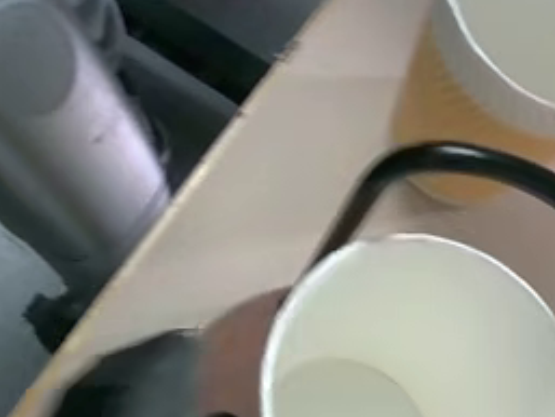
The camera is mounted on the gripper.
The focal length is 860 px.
Please tell me the depth of pixel column 329, row 275 as seen from the camera. A rough figure will do.

From the lens, pixel column 329, row 275 is about 200 millimetres away.

Please tell me the depth of pixel column 540, row 320 as seen from the camera. A rough figure will do.

From the lens, pixel column 540, row 320 is about 186 millimetres away.

Please tell me the depth of pixel column 100, row 260 as seen from the camera. A rough figure will do.

From the lens, pixel column 100, row 260 is about 522 millimetres away.

Please tell me the depth of pixel column 137, row 160 as seen from the camera. A rough figure will do.

From the lens, pixel column 137, row 160 is about 507 millimetres away.

Please tell me the depth of pixel column 361, row 286 as seen from the camera. A rough figure will do.

From the lens, pixel column 361, row 286 is about 211 millimetres away.

